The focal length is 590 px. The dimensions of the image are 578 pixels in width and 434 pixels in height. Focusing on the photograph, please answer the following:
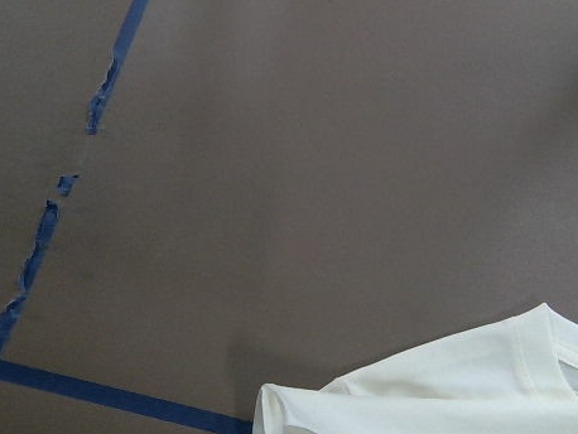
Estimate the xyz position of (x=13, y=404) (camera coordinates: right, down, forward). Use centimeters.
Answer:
(-14.4, 9.8, 31.4)

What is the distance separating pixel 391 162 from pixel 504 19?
0.473ft

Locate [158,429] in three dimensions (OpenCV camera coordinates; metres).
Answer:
(-0.069, 0.113, 0.313)

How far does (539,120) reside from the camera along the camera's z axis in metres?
0.388

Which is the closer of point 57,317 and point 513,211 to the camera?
point 57,317

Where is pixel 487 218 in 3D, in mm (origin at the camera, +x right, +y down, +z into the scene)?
(125, 1, 362)

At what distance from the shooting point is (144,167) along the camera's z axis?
0.362m

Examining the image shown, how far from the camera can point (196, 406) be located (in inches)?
12.49

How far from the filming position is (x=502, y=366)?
33.0cm

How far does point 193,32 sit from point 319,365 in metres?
0.230

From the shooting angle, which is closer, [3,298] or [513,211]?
[3,298]

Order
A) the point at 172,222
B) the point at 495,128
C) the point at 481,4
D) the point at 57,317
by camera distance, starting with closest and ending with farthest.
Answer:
the point at 57,317 → the point at 172,222 → the point at 495,128 → the point at 481,4

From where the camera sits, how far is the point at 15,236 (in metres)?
0.344

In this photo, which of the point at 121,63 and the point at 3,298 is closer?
the point at 3,298

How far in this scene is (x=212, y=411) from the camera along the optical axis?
317 mm

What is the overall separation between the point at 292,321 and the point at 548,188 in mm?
188

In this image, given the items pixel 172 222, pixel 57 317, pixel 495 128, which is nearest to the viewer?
pixel 57 317

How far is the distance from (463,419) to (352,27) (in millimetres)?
263

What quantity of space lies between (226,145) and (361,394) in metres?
0.170

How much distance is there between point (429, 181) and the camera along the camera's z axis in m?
0.369

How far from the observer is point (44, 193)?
354mm

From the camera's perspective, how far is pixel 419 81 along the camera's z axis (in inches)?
15.46

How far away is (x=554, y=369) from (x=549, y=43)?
0.748 feet
